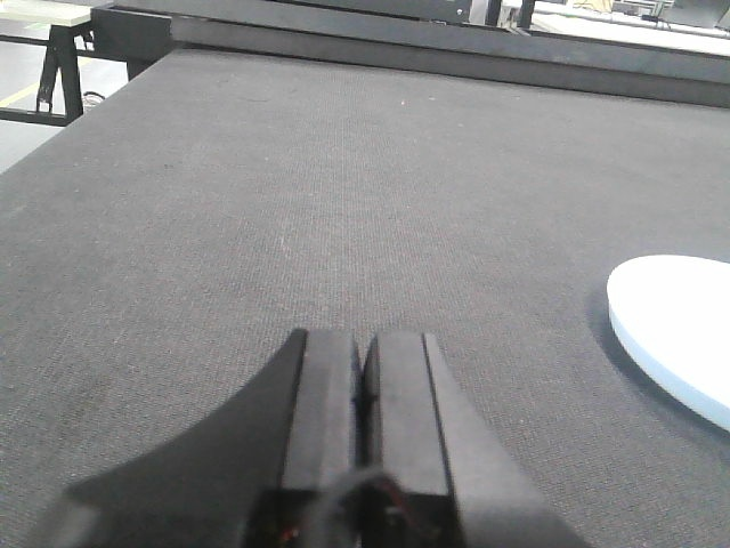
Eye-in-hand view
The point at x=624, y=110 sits 89.9 centimetres from the camera.
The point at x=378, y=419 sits 8.7 centimetres from the camera.
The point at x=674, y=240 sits 48.4 centimetres from the camera.
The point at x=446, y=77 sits 99.0 centimetres from the camera.
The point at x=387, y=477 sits 7.5 centimetres from the camera.
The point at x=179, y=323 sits 30.9 centimetres from the camera.
